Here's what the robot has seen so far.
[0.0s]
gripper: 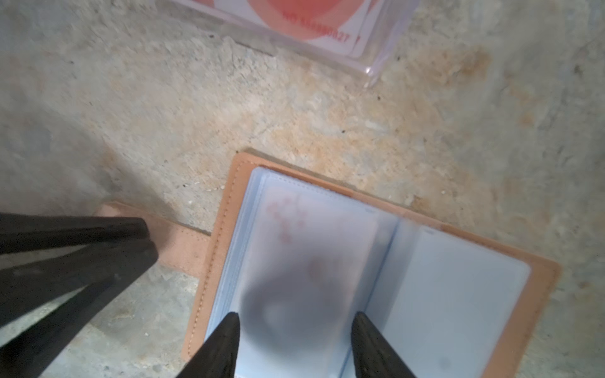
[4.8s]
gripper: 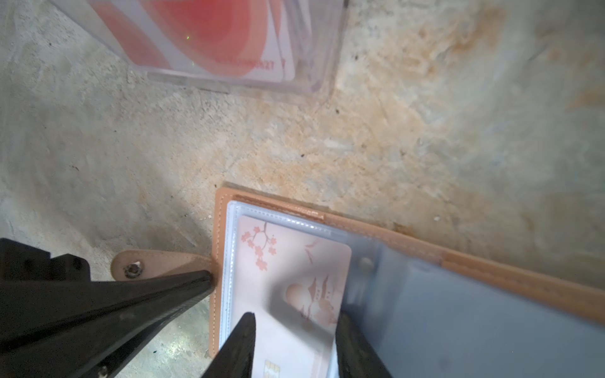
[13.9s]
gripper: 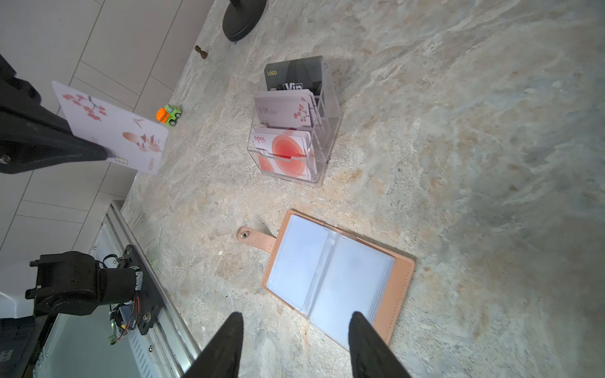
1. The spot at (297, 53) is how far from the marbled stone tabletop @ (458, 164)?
11.7 in.
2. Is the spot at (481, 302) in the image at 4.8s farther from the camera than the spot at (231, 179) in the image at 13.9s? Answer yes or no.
No.
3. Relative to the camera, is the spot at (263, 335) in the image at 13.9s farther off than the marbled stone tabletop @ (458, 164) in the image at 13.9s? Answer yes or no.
Yes.
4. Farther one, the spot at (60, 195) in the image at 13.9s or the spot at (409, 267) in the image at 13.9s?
The spot at (60, 195) in the image at 13.9s.
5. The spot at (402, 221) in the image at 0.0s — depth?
4.2 in.
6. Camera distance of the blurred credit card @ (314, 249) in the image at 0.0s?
4.2 in.
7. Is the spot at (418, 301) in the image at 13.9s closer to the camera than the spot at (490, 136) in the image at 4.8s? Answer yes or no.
No.
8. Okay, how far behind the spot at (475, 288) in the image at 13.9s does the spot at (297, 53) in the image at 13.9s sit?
7.2 in.
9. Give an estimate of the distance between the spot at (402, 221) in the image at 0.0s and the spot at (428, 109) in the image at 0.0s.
2.0 in.
